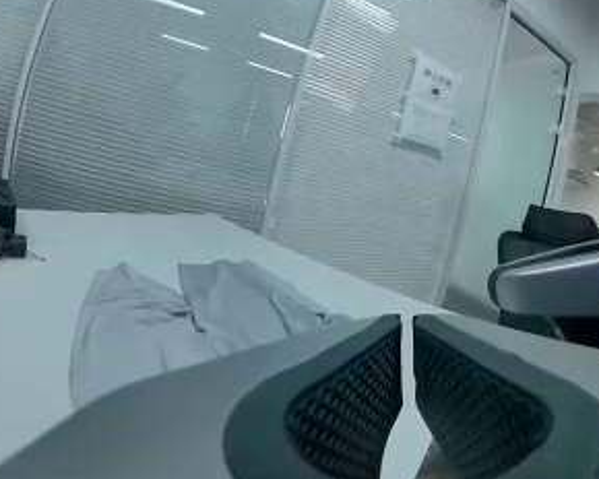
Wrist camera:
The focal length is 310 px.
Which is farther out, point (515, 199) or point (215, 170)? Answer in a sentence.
Of point (515, 199) and point (215, 170), the camera is farther from point (515, 199).
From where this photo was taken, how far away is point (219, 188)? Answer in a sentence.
In camera coordinates, point (219, 188) has a depth of 1.31 metres.
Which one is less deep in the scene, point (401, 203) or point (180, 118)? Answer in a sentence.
Point (401, 203) and point (180, 118) differ in depth, and the closer of them is point (180, 118).
